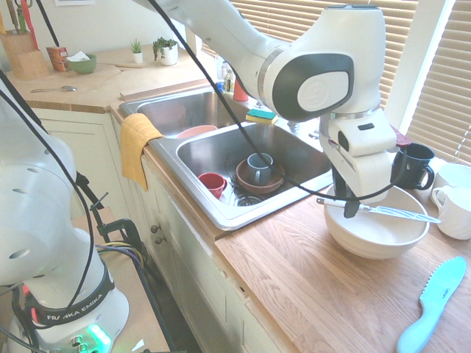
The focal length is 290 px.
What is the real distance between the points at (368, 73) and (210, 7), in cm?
22.0
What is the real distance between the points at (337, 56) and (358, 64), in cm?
4.0
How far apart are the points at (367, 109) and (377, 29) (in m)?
0.101
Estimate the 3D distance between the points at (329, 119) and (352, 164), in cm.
7.7
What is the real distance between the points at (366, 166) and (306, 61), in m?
0.165
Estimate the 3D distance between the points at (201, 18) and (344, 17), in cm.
17.6
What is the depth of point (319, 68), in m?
0.334
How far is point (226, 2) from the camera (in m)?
0.380
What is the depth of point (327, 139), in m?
0.529
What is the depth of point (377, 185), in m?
0.405
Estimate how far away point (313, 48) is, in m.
0.344
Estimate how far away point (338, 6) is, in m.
0.346
